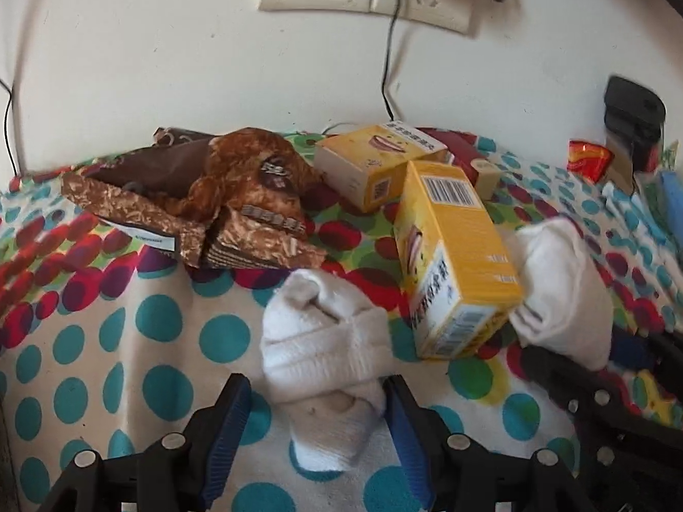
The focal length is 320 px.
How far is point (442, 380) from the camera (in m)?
0.13
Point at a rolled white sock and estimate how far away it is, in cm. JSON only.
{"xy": [321, 347], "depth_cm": 10.3}
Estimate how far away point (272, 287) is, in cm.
15.7
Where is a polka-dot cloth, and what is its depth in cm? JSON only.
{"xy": [142, 378], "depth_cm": 11.3}
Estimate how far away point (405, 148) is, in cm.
19.0
